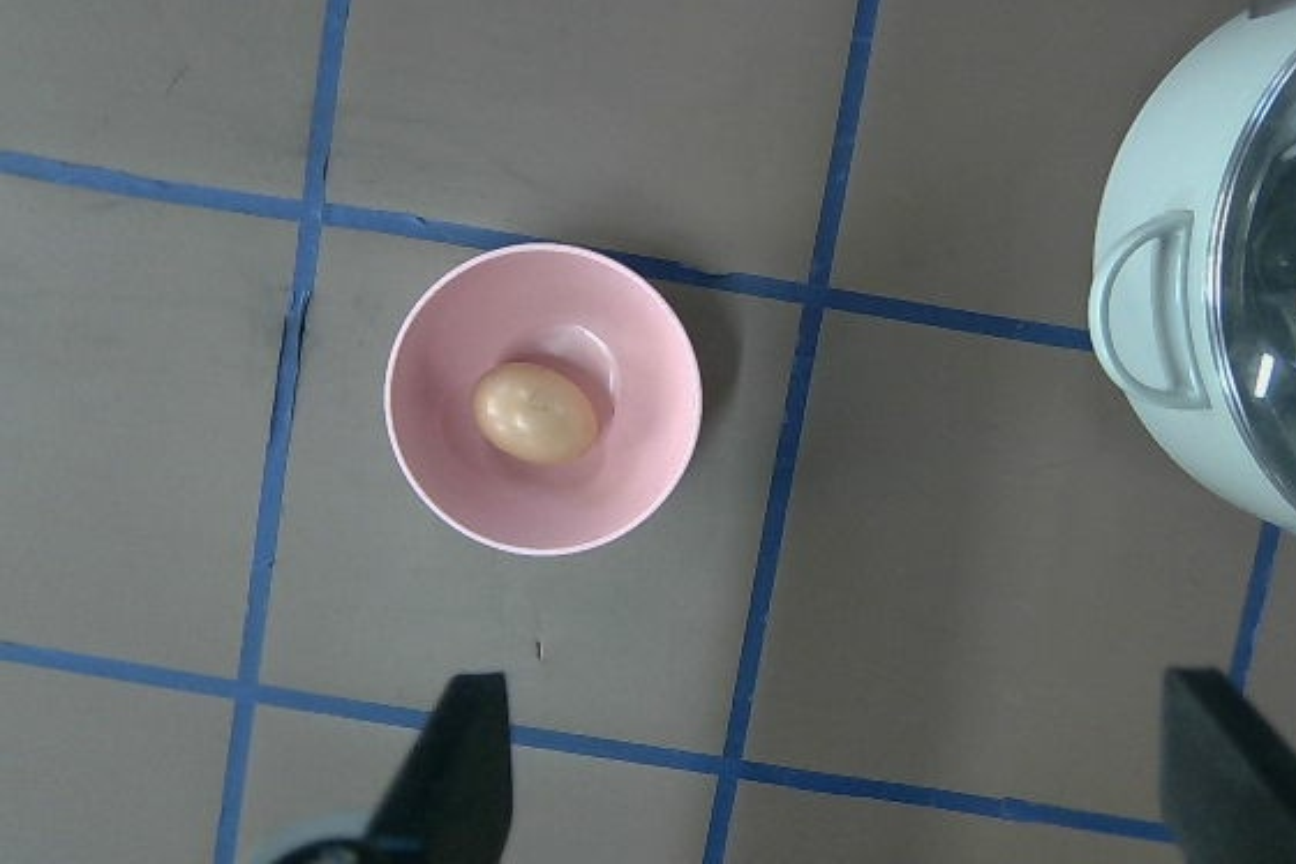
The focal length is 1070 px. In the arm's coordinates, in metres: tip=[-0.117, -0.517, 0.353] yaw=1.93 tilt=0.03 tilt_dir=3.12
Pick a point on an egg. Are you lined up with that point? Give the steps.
Egg: at (537, 412)
Spot straight below the gripper: (764, 374)
Error right in the picture ≈ -0.102 m
Error up in the picture ≈ -0.011 m
Picture right, in the arm's axes = (cos(yaw), sin(yaw)) = (cos(1.93), sin(1.93)) = (-0.352, 0.936)
Picture up, in the arm's axes = (-sin(yaw), cos(yaw)) = (-0.936, -0.352)
Move = error right * picture right + error up * picture up = -0.102 * (-0.352, 0.936) + (-0.011) * (-0.936, -0.352) = (0.046, -0.092) m
New position = tip + move = (-0.117, -0.517) + (0.046, -0.092) = (-0.071, -0.609) m
Length of the move = sqrt(0.046^2 + (-0.092)^2) = 0.103 m
Lined up (within 0.02 m)? 0.103 >= 0.02, so no
